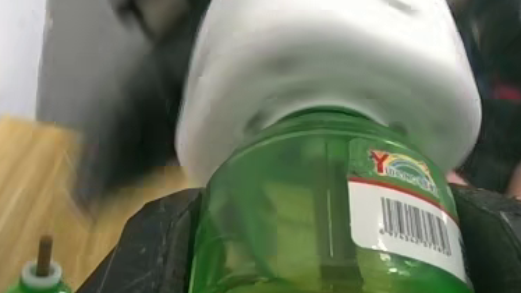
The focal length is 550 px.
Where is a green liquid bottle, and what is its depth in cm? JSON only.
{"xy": [333, 278], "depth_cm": 6.3}
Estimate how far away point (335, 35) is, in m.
0.086
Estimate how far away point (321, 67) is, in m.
0.089
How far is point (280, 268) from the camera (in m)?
0.065
